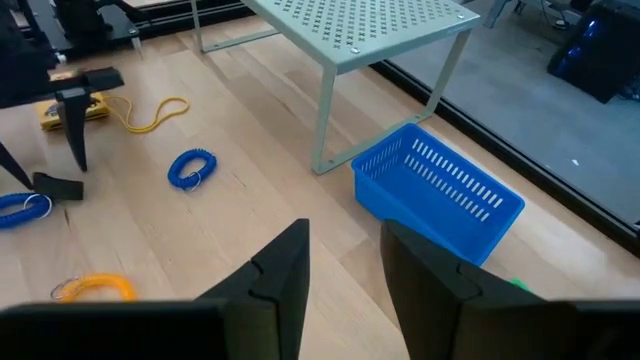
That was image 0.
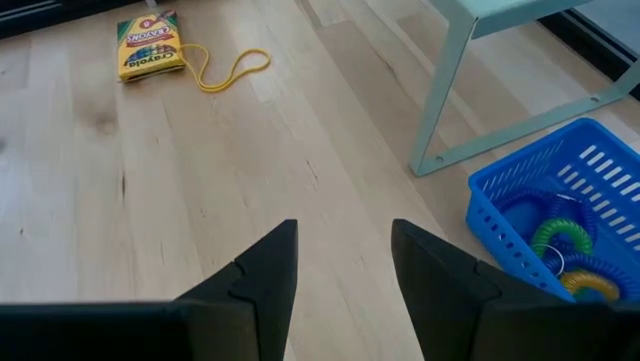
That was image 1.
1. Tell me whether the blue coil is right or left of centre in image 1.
right
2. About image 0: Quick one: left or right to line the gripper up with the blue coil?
left
